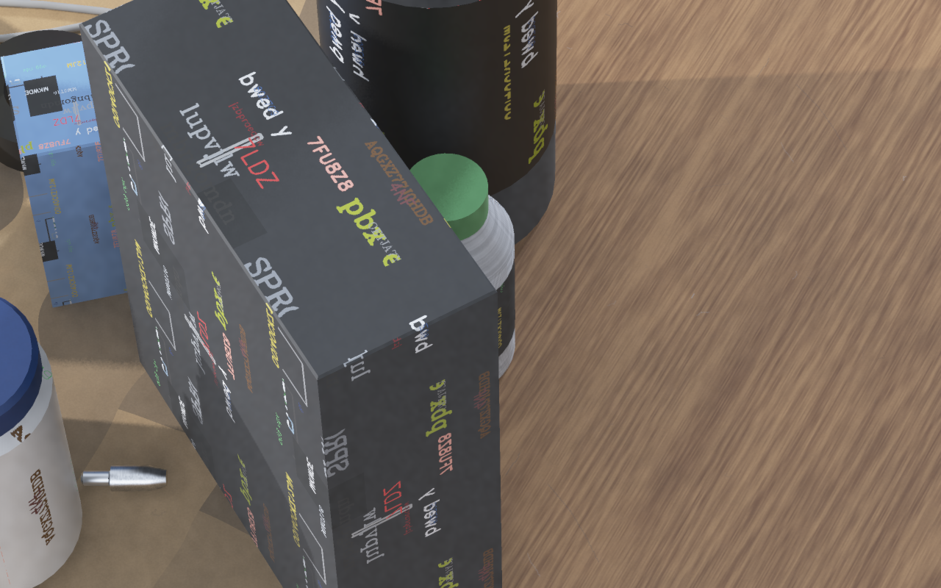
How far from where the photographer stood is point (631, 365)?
1.217 meters

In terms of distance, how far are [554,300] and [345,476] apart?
0.747ft

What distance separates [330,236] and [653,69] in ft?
1.068

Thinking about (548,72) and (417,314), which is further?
(548,72)

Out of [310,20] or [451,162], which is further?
[310,20]

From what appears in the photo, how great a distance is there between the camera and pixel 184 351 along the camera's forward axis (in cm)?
113.7

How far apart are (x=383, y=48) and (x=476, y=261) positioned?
8.3 centimetres

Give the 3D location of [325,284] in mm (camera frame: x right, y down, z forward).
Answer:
(-45, -3, 994)

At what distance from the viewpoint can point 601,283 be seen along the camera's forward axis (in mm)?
1239

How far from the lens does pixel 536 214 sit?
4.096 ft

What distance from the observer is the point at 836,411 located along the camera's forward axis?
120.4 cm

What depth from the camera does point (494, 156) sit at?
1.195m

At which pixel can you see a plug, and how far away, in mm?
(127, 478), 1181 mm

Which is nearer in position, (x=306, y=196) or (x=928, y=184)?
(x=306, y=196)

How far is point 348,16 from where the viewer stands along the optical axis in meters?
1.140

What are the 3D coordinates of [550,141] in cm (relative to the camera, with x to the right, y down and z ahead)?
(3.1, -5.8, 123.1)

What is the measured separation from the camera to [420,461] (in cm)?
104.5

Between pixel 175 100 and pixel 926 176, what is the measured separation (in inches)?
14.11
